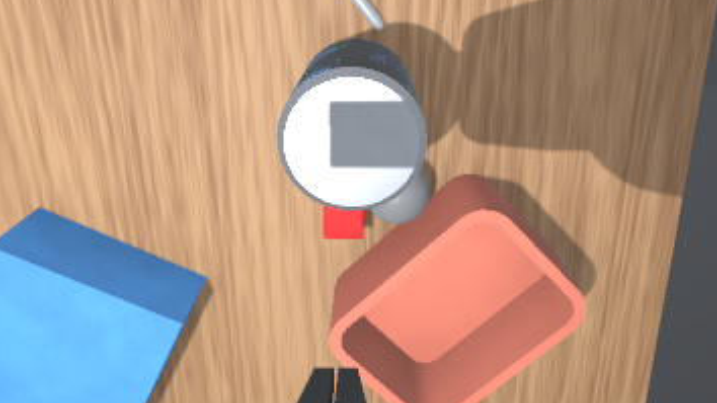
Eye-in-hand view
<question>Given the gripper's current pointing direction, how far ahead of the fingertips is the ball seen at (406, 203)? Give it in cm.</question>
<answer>23.3</answer>
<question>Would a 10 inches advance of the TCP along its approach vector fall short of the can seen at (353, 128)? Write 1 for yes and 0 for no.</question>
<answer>0</answer>
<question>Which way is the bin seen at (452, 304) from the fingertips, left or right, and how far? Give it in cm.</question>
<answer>right 6.3</answer>
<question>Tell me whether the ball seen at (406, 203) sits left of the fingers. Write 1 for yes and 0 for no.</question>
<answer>0</answer>
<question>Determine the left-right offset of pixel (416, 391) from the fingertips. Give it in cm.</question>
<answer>right 3.5</answer>
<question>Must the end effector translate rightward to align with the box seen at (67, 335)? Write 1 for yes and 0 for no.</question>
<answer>0</answer>
